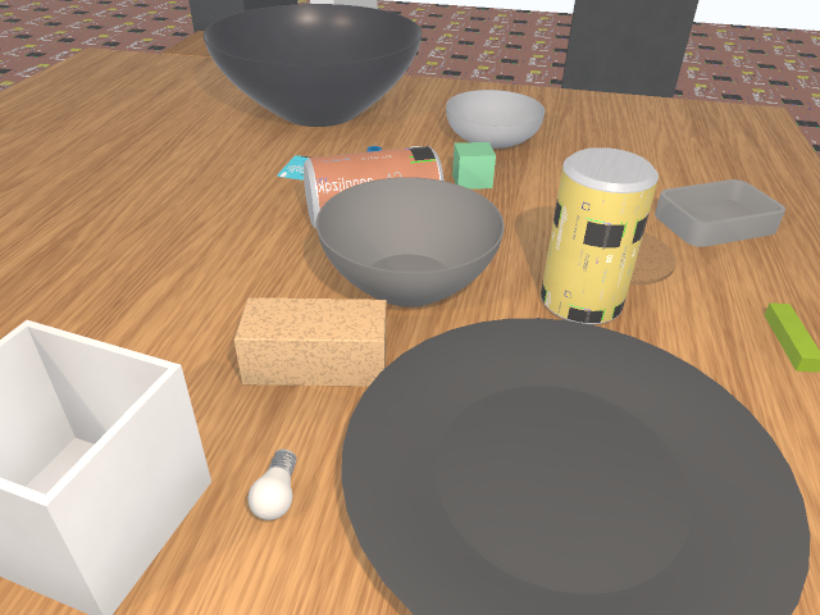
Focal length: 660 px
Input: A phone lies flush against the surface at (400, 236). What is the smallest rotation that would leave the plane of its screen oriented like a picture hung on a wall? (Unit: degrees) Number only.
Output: 43
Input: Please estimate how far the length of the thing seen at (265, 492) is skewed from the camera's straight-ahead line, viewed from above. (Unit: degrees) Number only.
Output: 8
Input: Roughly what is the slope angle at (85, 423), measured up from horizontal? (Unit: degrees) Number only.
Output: 90
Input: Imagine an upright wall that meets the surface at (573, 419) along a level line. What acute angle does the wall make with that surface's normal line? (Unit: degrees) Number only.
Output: 0
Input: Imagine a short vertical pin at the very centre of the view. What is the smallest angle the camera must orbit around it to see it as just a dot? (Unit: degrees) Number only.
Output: 52
